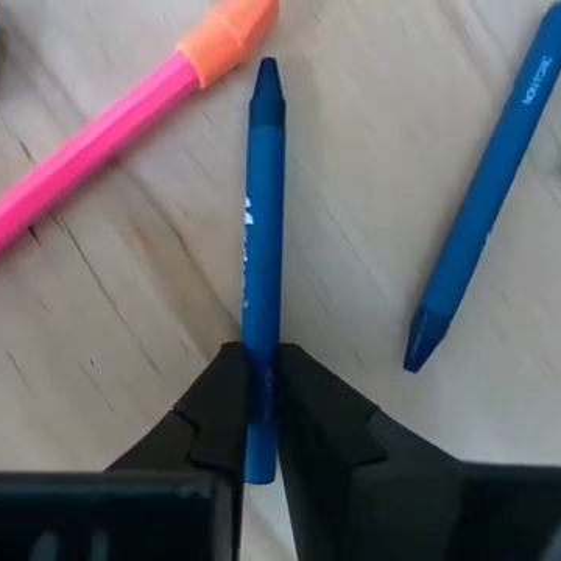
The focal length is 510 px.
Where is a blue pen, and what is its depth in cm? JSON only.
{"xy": [265, 150], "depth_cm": 8.9}
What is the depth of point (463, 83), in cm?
9.8
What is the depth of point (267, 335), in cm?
9.2
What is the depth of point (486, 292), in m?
0.102
